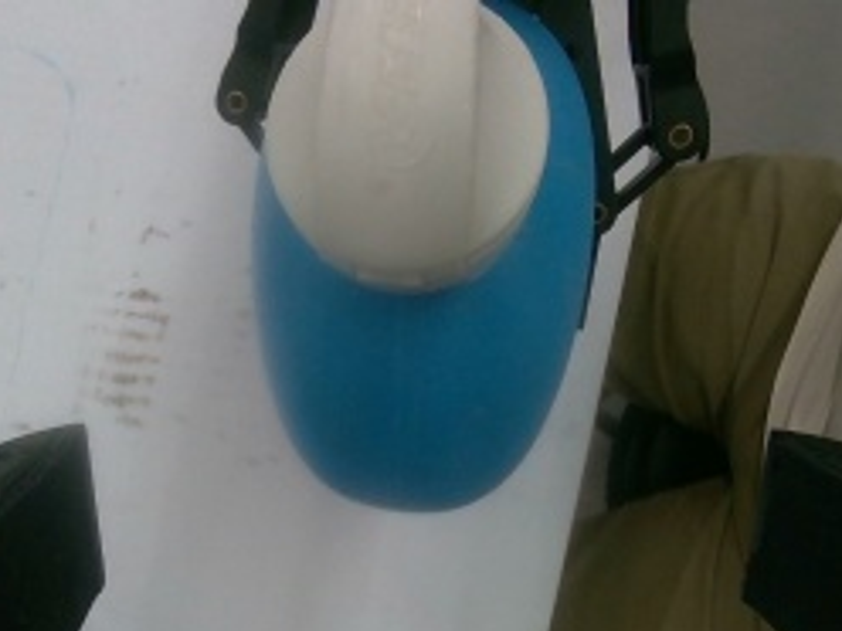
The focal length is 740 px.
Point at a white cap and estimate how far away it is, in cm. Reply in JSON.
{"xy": [409, 100], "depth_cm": 8.3}
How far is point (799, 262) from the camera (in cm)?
46.1
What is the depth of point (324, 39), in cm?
8.9
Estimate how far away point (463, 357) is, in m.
0.108
